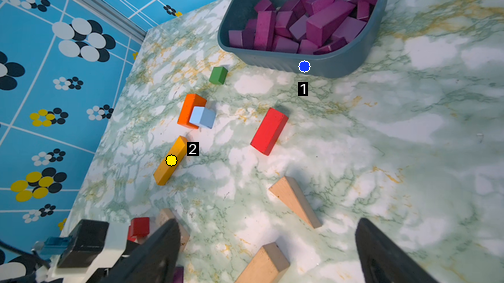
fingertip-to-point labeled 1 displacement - Right by 5.2cm / up by 3.3cm / forward by 19.2cm.
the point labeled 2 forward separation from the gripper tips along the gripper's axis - 22.5cm.
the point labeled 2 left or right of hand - Left.
